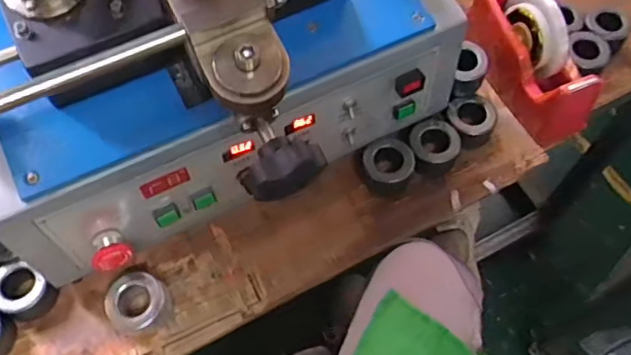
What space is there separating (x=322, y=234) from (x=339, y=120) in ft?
0.44

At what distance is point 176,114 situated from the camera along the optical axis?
0.56 m

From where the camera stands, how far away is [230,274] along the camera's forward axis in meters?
0.65

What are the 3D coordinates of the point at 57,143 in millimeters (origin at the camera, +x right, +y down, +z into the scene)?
(-232, -30, 514)

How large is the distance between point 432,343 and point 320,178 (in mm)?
220

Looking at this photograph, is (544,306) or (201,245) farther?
(544,306)

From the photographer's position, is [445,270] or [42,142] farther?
[445,270]

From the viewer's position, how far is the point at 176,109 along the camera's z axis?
551 mm

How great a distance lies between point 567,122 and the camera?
2.398 ft

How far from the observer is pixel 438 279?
2.147 ft

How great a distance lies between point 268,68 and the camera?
41.4 centimetres

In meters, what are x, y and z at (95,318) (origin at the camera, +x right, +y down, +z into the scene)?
(-0.241, 0.154, 0.625)

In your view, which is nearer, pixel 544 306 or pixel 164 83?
pixel 164 83

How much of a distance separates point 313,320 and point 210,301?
558 mm

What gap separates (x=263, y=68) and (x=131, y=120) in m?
0.21

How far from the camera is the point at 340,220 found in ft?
2.19

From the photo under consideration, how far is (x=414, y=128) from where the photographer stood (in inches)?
27.43

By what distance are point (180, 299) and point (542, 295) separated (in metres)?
0.93

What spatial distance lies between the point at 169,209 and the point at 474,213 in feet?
1.96

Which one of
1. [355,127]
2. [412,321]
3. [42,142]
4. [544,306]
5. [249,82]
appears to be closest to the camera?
[249,82]

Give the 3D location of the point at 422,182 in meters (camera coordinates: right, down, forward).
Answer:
(0.132, 0.007, 0.703)

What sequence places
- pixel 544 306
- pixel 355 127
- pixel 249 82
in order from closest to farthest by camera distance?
pixel 249 82 → pixel 355 127 → pixel 544 306

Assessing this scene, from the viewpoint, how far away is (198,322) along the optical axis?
0.63 meters
